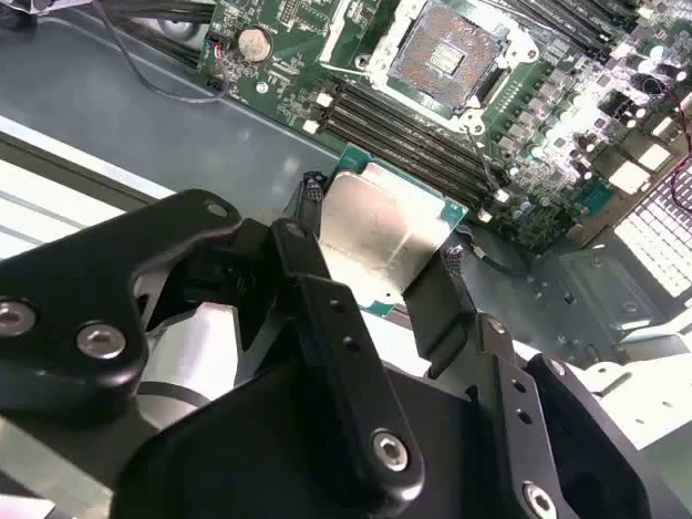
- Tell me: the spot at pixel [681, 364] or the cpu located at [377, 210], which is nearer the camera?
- the cpu located at [377, 210]
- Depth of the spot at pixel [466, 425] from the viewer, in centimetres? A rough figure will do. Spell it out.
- nine centimetres
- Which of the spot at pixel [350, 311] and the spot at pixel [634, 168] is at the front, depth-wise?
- the spot at pixel [350, 311]
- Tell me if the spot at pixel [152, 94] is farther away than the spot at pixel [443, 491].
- yes
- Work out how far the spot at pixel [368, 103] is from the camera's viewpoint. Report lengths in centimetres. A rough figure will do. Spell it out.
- thirty centimetres
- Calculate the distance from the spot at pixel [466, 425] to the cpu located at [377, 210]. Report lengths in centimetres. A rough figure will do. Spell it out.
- eight centimetres
